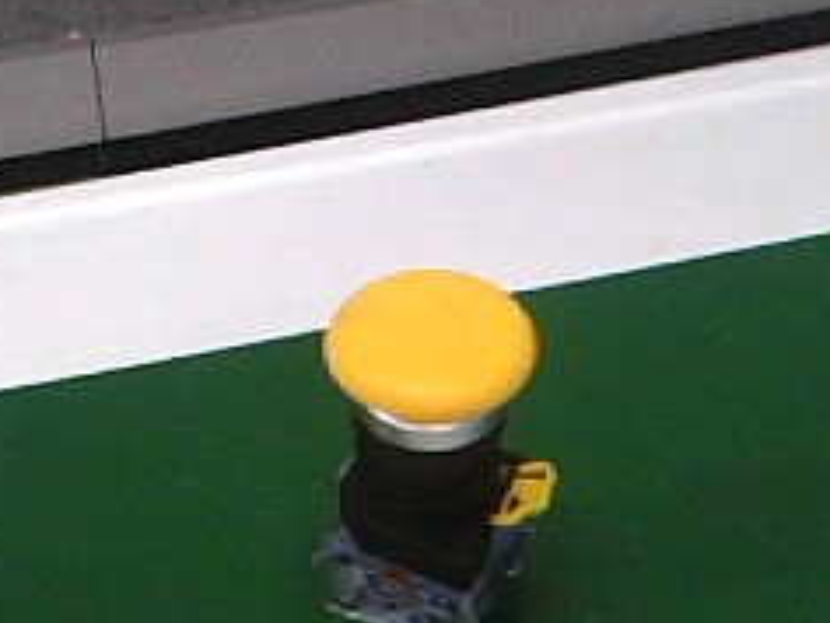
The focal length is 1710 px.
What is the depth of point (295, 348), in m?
0.417
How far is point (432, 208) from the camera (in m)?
0.562
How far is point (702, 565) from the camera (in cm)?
36.3
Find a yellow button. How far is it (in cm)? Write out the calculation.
Location: (432, 348)
Endpoints: (327, 346), (537, 346)
Size in the image = 537 - 327 = 210 px
True size ~ 3.6 cm
Depth = focal length * true size / size in the image = 1710 * 3.6 / 210 = 29.3 cm
